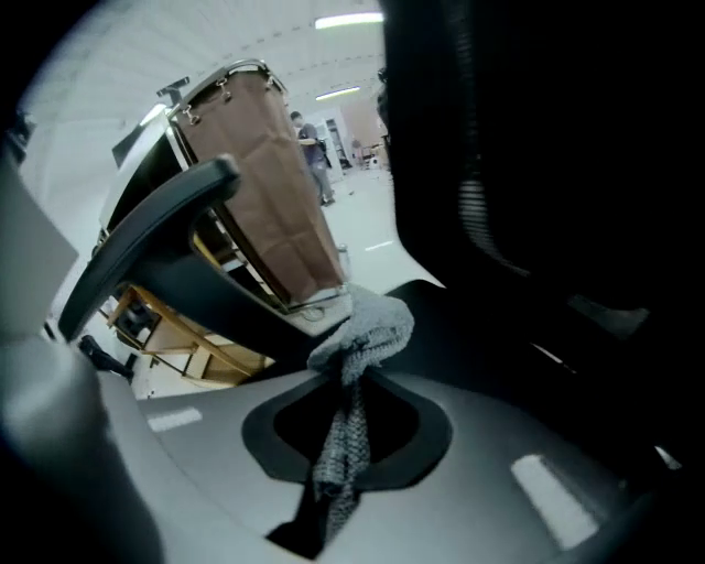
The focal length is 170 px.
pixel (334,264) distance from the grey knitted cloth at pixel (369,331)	24 in
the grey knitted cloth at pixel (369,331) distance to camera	4 in
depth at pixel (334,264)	27 in
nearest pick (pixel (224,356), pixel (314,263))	pixel (224,356)
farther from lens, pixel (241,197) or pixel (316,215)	pixel (316,215)
